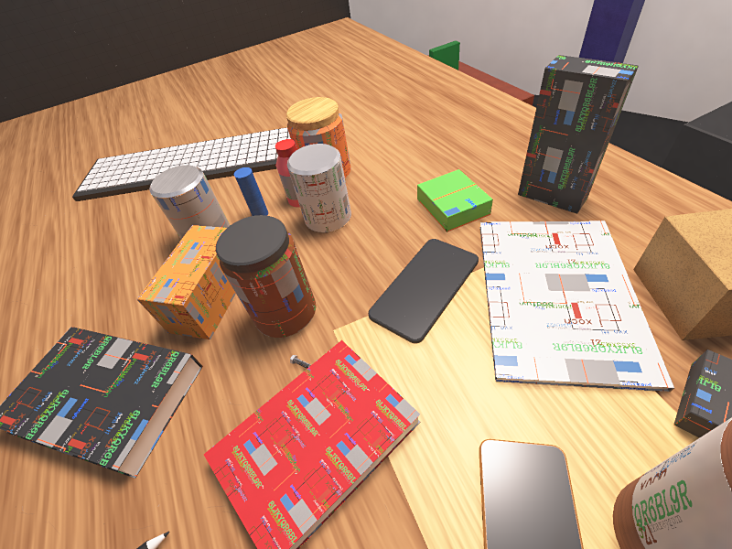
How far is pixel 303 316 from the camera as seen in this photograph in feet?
1.490

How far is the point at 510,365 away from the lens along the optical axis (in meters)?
0.398

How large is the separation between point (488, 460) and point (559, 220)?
354 millimetres

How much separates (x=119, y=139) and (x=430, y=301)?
2.751 feet

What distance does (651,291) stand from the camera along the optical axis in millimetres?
443

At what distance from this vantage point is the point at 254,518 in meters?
0.324

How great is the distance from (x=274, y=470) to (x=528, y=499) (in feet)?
0.721

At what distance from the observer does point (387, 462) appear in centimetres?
36.1

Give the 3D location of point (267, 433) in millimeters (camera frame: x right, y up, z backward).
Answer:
(-95, -153, -370)

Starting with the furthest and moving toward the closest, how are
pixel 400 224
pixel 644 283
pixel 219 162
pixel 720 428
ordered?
pixel 219 162 > pixel 400 224 > pixel 644 283 > pixel 720 428

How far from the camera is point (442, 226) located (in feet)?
1.833

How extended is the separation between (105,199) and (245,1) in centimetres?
78.0

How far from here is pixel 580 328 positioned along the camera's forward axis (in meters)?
0.416

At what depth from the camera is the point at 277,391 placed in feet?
1.386

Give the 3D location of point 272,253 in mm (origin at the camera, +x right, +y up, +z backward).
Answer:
(-91, 20, -375)

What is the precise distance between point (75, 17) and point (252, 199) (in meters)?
0.865

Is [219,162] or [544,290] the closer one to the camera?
[544,290]

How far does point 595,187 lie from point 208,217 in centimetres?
57.4

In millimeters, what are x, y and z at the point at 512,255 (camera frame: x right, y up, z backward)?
(189, 24, -495)

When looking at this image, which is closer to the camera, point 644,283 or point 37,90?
point 644,283

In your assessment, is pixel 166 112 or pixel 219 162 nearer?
pixel 219 162

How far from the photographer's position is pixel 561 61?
1.491ft

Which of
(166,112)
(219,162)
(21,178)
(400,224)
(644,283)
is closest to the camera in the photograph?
(644,283)
